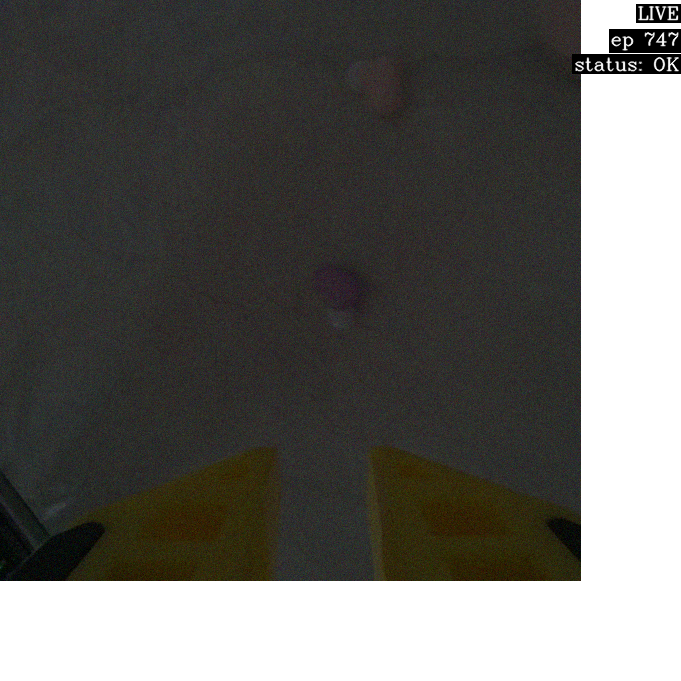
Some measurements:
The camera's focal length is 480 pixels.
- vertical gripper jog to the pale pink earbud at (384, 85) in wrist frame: 0.06 m up
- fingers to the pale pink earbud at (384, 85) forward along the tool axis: 0.12 m
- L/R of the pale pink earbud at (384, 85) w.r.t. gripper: right
